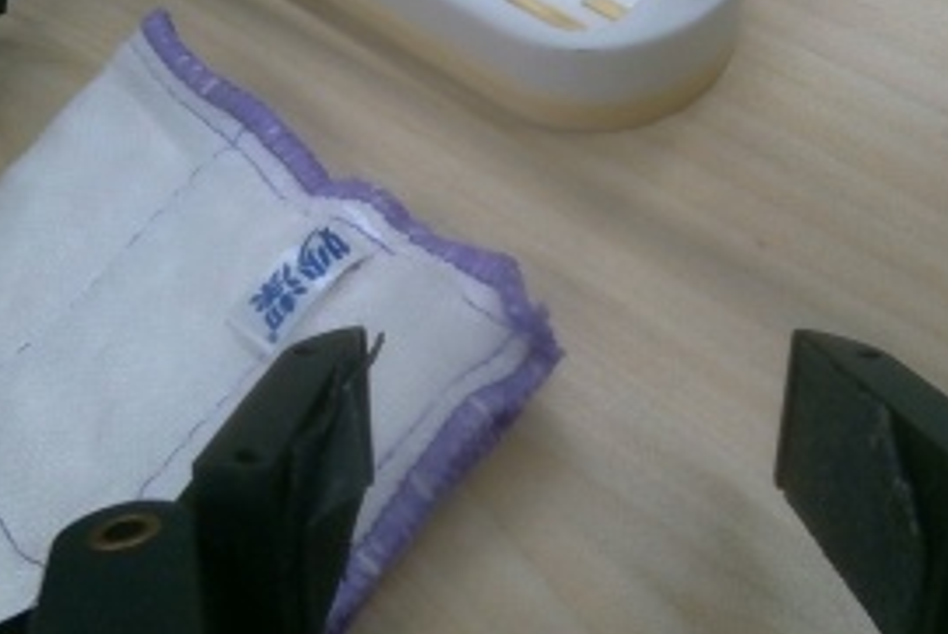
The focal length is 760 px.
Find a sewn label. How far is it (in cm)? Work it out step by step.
Position in the image: (334, 250)
Edge pixels: (247, 335), (351, 231)
Span in the image = sqrt((351 - 247)^2 + (335 - 231)^2) = 147 px
Actual span ≈ 2.7 cm
Depth = focal length * actual span / span in the image = 760 * 2.7 / 147 = 14.0 cm
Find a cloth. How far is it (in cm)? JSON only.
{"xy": [8, 397], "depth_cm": 15.5}
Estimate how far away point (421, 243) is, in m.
0.14
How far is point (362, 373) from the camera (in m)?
0.09
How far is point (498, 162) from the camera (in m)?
0.17
